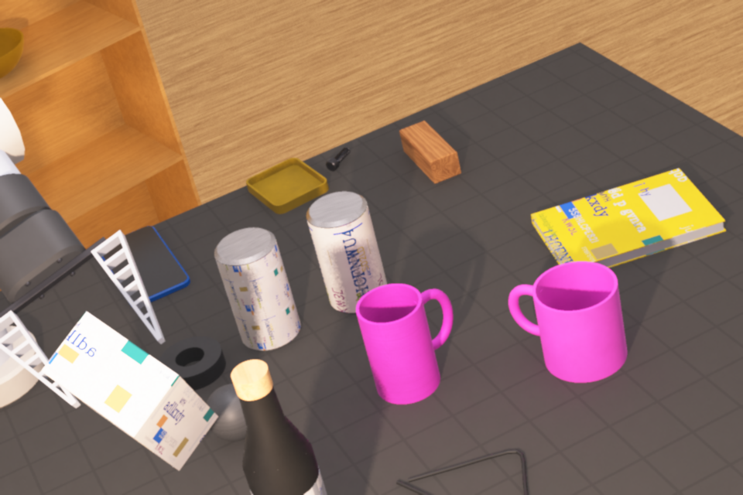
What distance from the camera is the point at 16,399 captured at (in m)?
1.58

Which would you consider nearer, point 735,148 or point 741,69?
point 735,148

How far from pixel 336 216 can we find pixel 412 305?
0.473 feet

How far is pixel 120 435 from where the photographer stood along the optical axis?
1.49m

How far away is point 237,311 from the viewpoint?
5.043ft

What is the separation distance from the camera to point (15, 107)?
8.713 feet

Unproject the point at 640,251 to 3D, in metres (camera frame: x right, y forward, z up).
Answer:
(0.288, 1.557, -0.005)

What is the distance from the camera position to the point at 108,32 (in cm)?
251.6

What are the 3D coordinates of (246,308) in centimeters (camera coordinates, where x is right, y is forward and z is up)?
(-13.1, 152.6, -6.5)

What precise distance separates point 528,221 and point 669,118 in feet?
0.84

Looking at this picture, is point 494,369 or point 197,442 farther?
point 494,369

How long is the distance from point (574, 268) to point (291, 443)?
391mm

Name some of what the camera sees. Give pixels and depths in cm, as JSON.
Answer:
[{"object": "block", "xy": [430, 151], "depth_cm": 176.9}]

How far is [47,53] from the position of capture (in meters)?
2.49

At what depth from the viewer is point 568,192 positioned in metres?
1.69

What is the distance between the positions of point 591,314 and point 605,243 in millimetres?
219

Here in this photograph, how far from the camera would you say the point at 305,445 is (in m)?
1.19

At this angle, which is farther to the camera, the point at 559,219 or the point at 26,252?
the point at 559,219
